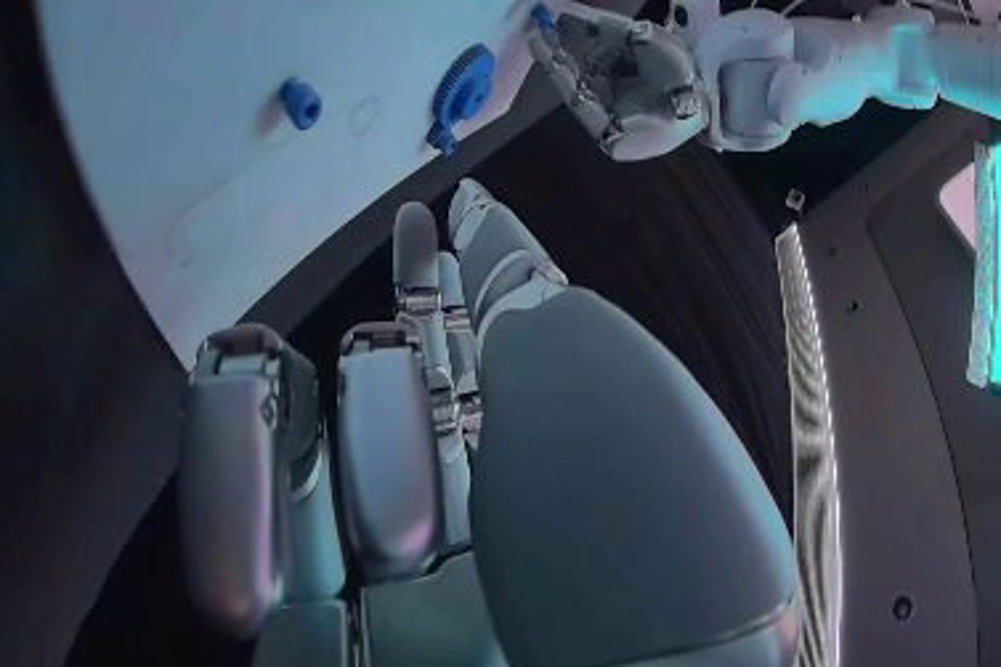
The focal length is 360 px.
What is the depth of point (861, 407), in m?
1.34
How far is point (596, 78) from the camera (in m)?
0.28
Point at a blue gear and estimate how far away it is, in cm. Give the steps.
Position in the image: (471, 78)
Edges: (430, 141), (490, 50)
Size in the image = sqrt((490 - 430)^2 + (141 - 50)^2) = 109 px
Real size ≈ 7.8 cm
Depth = focal length * real size / size in the image = 360 * 7.8 / 109 = 25.8 cm
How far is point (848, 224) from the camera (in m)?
1.96
